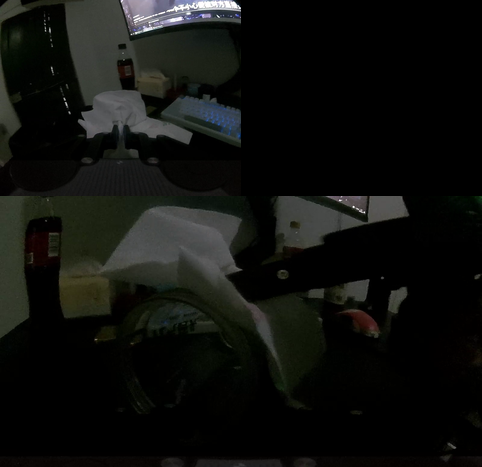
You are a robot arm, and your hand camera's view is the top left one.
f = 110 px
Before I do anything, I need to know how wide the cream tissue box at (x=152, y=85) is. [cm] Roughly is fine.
17 cm

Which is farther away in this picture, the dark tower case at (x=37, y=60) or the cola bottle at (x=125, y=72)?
the dark tower case

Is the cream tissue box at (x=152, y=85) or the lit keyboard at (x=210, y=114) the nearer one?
the lit keyboard

